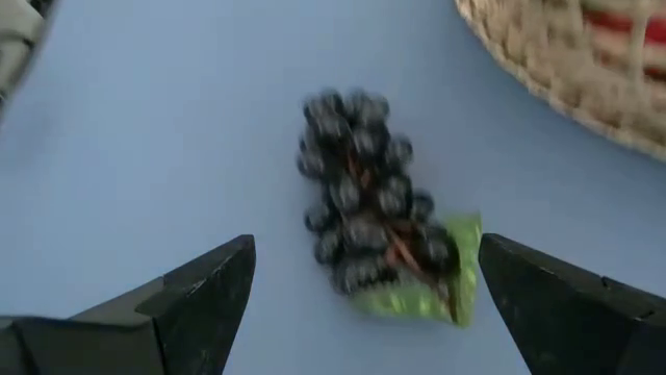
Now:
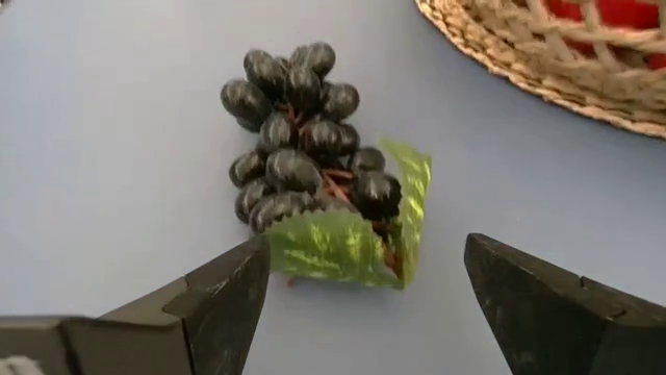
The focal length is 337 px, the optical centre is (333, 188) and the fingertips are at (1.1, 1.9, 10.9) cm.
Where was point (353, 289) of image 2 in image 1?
[412, 323]
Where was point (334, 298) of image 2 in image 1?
[393, 329]
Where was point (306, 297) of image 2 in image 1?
[366, 327]
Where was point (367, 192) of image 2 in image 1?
[427, 252]
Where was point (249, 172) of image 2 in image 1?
[321, 220]
